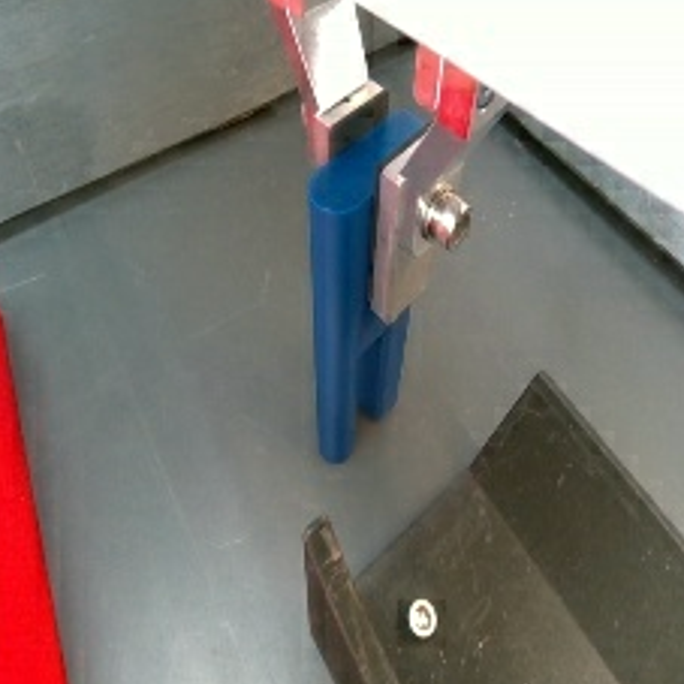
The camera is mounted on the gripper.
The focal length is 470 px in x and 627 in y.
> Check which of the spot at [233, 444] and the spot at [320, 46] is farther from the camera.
The spot at [233, 444] is deeper.
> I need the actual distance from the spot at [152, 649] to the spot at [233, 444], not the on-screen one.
Approximately 6.4 centimetres.
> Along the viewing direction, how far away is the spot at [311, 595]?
I'd say 12.8 centimetres.
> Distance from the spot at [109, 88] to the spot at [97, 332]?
Around 10.5 centimetres.
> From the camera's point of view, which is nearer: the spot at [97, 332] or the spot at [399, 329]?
Should be the spot at [399, 329].
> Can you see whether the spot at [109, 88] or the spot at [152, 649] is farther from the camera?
The spot at [109, 88] is further away.
